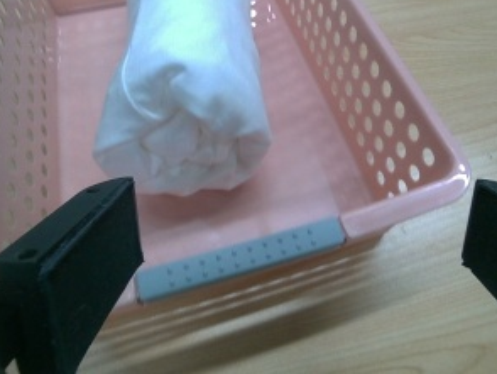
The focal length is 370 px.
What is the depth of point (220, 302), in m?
0.208
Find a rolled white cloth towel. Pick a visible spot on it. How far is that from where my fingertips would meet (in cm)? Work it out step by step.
Where the fingertips would meet: pixel (301, 195), depth ≈ 11.4 cm
Rolled white cloth towel: pixel (188, 95), depth ≈ 16.2 cm
Ahead = object depth - fingertip depth = 16.2 - 11.4 = 4.8 cm
Right of the fingertips ≈ -4.6 cm
Down from the fingertips ≈ -4.1 cm
Straight-line distance = √(ahead² + right² + down²) = √(4.8² + (-4.6)² + (-4.1)²) = 7.8 cm
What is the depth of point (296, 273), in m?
0.217
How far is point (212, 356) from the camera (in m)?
0.194
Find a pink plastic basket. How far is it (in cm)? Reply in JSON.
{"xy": [384, 127], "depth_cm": 21.5}
